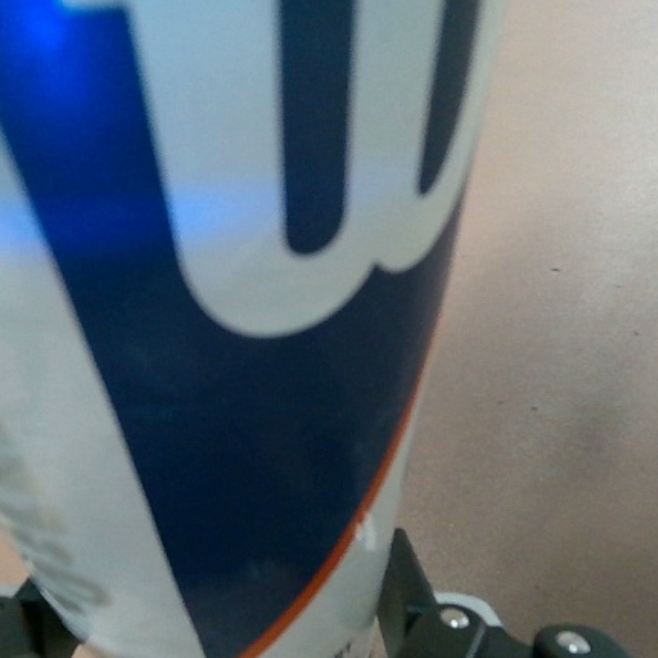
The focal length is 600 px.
**Which way, and how far, should the hand shift sideways to be centered on the can in mm?**
1 mm left

**Please tell me how far I should go up or down in the gripper frame to center on the can.
[A] 82 mm up
[B] 82 mm down**
[A]

